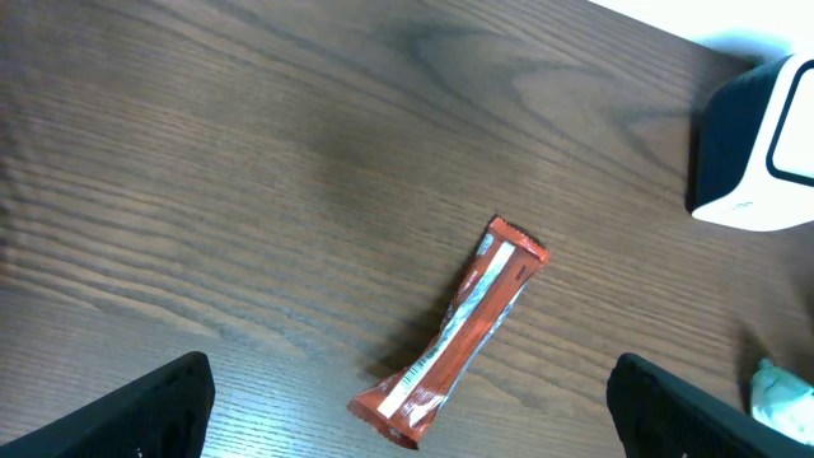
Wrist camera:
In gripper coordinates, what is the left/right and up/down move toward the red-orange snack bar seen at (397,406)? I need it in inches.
0.3 inches to the left, 5.5 inches down
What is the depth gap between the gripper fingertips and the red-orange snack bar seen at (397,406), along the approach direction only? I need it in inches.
Approximately 4.4 inches
